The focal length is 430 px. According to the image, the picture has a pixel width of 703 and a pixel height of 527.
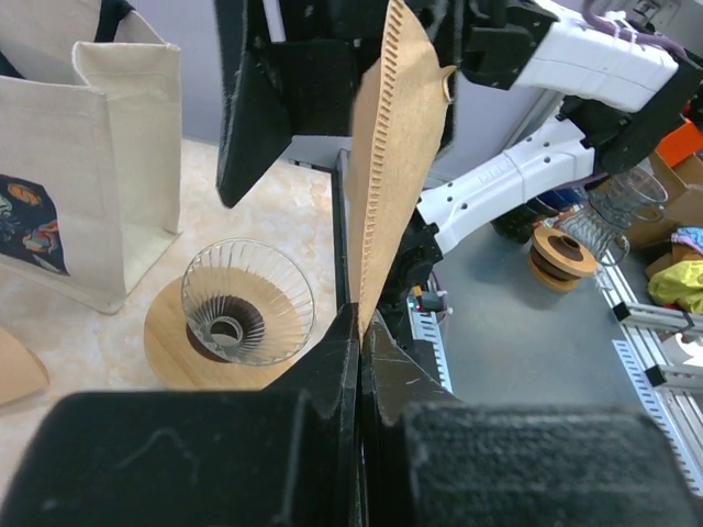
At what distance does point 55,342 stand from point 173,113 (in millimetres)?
254

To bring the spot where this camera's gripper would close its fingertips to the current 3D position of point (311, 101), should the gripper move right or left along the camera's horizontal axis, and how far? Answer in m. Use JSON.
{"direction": "left", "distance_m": 0.026}

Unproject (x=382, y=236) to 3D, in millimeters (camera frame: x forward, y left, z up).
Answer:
(120, -7, 8)

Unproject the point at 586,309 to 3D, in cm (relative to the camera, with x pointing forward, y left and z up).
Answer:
(74.8, -40.2, -7.9)

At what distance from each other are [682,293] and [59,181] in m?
2.59

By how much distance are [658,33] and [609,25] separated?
67.4 cm

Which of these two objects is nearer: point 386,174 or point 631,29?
point 386,174

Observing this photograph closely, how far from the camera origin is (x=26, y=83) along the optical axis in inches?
10.85

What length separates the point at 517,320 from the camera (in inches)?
26.48

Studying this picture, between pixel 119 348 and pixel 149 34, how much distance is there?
302 millimetres

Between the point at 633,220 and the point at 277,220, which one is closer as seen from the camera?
the point at 277,220

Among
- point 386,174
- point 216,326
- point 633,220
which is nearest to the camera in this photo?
point 386,174

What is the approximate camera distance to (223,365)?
0.32m

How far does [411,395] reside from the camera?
76 mm

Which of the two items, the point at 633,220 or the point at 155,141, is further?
the point at 633,220

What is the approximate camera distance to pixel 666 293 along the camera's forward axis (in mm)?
2205

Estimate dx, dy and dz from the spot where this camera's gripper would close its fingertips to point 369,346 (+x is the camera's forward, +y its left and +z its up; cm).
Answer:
(-4.3, -0.2, -0.1)

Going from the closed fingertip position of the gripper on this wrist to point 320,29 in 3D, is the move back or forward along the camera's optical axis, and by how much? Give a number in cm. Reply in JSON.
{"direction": "forward", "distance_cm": 6.5}

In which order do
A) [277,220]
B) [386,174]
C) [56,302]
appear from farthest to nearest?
[277,220]
[56,302]
[386,174]

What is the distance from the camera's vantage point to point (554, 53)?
0.33 metres

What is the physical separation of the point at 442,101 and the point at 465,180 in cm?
38.2

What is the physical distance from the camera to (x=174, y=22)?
0.60 meters

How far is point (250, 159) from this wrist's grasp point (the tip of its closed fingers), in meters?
0.10

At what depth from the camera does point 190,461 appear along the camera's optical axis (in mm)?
31

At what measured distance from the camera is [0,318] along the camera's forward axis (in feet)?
1.37

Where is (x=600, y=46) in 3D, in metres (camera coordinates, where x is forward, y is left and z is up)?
(0.343, -0.197, 0.176)

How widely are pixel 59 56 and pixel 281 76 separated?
1.194ft
